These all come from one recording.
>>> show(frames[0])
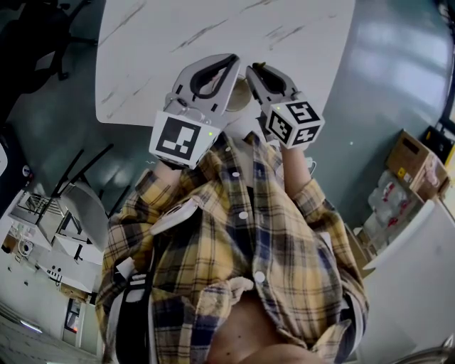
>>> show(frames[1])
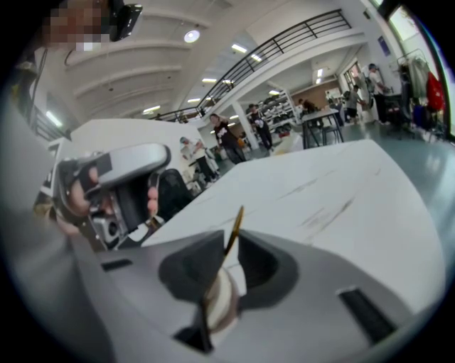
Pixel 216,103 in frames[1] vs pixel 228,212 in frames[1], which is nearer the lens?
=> pixel 228,212 in frames[1]
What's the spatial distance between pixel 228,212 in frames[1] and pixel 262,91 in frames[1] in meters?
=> That's roughly 5.55 m.
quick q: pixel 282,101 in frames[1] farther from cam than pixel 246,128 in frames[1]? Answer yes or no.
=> No
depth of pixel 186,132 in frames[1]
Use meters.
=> Estimated at 3.55 m.
